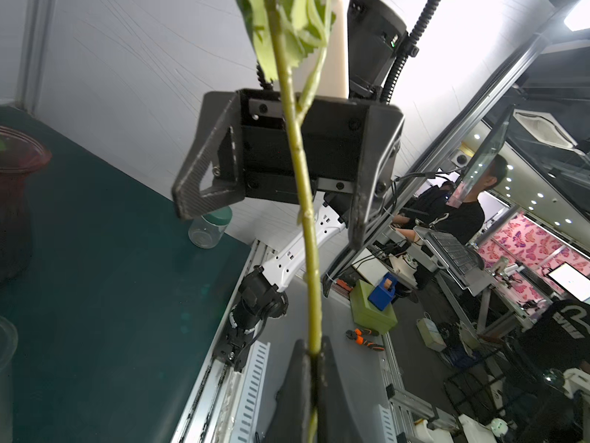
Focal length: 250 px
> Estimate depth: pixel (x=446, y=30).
54.2 centimeters
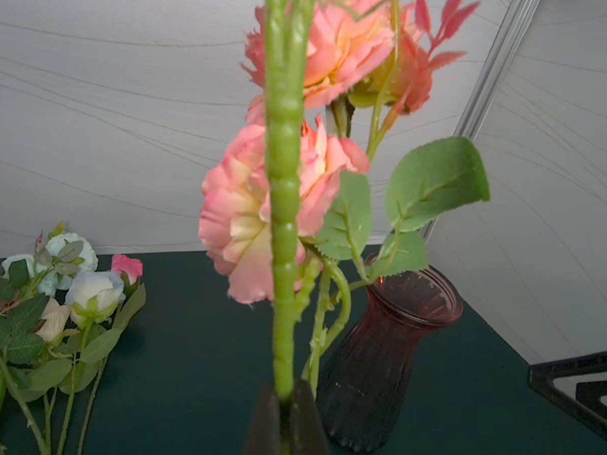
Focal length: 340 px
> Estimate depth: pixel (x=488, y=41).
67.6 centimeters
